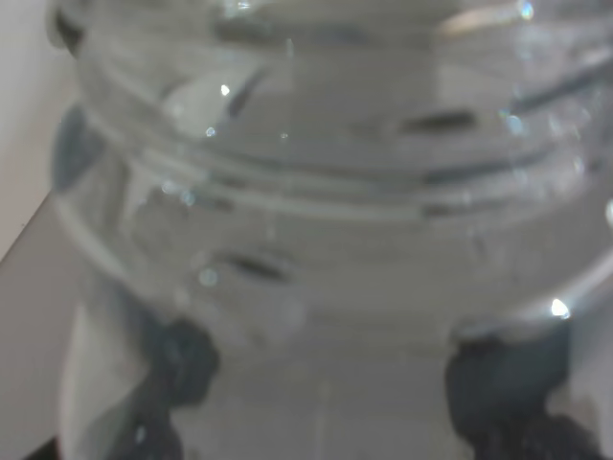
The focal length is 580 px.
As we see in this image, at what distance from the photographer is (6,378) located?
0.419 metres

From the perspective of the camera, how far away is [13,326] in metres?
0.415

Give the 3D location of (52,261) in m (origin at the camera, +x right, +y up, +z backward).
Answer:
(-0.176, -0.021, -0.404)

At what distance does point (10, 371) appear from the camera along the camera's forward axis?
0.419 meters

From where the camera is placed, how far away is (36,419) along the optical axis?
0.421 meters

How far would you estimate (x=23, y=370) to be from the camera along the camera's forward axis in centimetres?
41.8

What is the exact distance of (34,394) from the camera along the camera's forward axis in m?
0.420

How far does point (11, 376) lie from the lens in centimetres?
41.9

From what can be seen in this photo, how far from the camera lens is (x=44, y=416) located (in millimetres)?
420

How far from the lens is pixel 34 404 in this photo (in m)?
0.420
